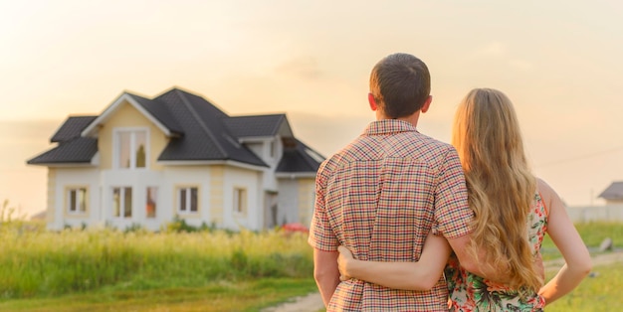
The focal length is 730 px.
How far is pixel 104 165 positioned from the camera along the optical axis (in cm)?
2905

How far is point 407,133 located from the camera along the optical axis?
10.4 feet

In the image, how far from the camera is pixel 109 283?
12984mm

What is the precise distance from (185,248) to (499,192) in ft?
39.2

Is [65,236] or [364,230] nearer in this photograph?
[364,230]

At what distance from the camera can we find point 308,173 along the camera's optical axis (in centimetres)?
3197

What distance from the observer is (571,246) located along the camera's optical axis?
350 centimetres

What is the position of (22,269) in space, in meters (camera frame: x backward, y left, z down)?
(-12.71, 5.00, 1.97)

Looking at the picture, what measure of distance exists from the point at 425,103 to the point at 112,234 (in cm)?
1218

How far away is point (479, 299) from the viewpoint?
3410mm

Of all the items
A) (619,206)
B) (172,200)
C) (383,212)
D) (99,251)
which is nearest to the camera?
(383,212)

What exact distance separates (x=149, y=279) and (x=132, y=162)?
52.7 ft

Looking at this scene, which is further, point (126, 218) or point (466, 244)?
point (126, 218)

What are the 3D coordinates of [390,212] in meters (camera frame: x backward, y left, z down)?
(-3.06, -0.33, 0.23)

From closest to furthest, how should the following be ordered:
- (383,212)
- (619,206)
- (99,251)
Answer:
(383,212) < (99,251) < (619,206)

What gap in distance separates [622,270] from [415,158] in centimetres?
1453

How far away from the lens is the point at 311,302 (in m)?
11.6

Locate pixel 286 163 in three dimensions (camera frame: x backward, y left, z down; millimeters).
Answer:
(-32875, 1136, 334)

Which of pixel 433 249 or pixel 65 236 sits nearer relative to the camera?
pixel 433 249

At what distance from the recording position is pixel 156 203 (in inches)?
1110

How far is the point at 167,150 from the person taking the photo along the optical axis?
2828cm

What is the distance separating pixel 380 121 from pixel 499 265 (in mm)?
827

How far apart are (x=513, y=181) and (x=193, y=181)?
82.8ft
